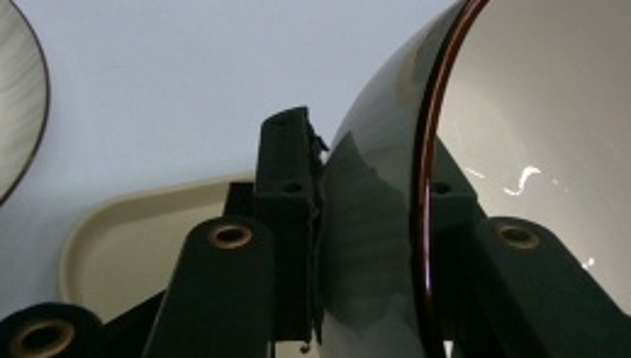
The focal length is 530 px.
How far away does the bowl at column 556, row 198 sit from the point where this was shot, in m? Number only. 0.182
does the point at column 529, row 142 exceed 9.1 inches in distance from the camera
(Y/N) N
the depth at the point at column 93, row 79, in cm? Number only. 25.1
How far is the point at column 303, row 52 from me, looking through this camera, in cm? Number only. 34.1
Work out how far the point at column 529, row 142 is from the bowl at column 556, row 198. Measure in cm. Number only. 2.1
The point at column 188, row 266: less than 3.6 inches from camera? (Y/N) Y
